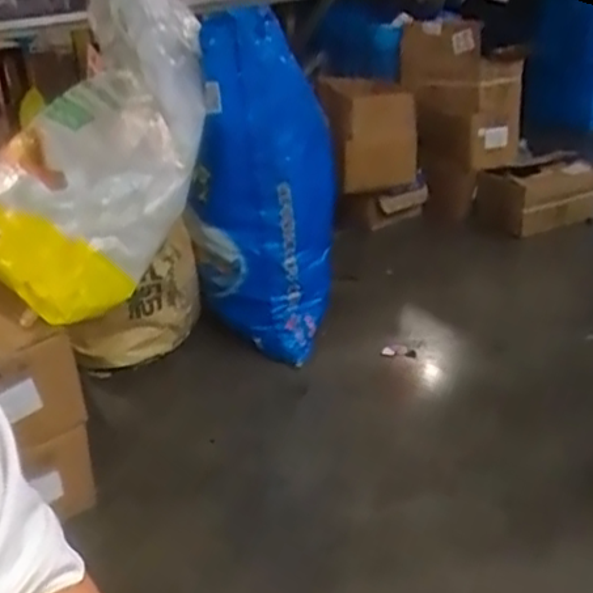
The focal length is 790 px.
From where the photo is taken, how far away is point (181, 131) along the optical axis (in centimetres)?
156.6

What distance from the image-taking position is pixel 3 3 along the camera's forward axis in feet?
6.96

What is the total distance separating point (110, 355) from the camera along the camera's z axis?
186.5 cm

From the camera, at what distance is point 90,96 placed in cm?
188.4

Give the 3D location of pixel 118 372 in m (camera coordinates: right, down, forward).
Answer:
(-0.438, 0.187, 1.958)

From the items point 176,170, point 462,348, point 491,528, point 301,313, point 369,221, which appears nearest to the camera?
point 491,528

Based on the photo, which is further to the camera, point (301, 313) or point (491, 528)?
point (301, 313)

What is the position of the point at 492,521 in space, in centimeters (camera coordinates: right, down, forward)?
(34.2, 39.2, 136.7)

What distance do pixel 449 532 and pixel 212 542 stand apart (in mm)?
490

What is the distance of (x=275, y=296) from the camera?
1728 millimetres

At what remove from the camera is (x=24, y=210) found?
5.033 feet

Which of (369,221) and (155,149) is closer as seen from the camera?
(155,149)

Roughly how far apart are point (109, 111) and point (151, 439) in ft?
2.49

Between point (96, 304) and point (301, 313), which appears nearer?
point (96, 304)

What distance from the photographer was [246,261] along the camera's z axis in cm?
176.2

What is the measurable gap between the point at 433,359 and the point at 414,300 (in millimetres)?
267

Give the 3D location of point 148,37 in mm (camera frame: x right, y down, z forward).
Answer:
(-296, -518, 1607)

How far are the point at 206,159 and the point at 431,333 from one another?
747mm

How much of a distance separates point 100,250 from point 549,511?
3.083 feet

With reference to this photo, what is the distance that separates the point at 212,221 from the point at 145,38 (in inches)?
15.89

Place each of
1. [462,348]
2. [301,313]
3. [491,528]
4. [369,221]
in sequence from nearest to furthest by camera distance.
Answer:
[491,528] < [301,313] < [462,348] < [369,221]

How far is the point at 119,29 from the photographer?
1618 mm

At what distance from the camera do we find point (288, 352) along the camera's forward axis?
6.079ft
